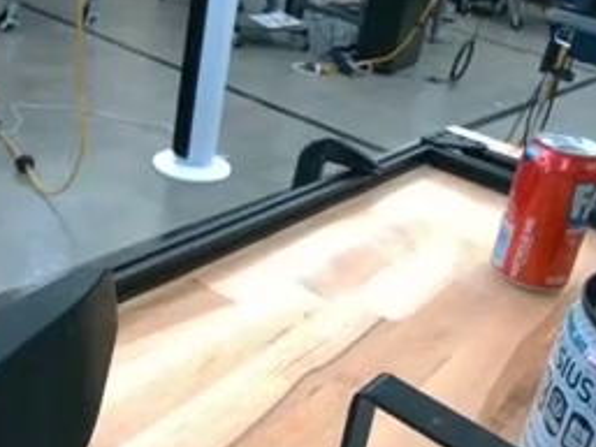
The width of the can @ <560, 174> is 6.3 cm.
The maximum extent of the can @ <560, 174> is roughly 12.6 cm.
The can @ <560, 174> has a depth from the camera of 58.4 cm.
